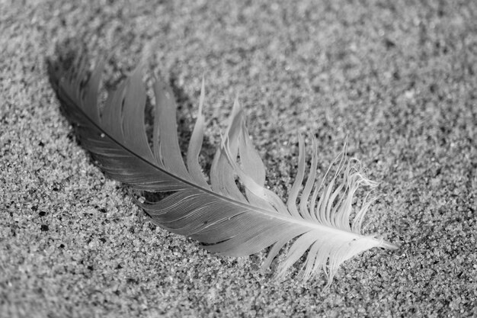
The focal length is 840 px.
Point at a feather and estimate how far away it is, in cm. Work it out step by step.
Position in the image: (222, 193)
Edge pixels: (52, 83), (396, 248)
Span in the image = √((396 − 52)² + (248 − 83)²) = 382 px
True span ≈ 9.8 cm
Depth = focal length × true span ÷ span in the image = 840 × 9.8 ÷ 382 = 21.5 cm
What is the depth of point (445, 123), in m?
0.242
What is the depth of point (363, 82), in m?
0.249
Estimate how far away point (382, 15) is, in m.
0.261
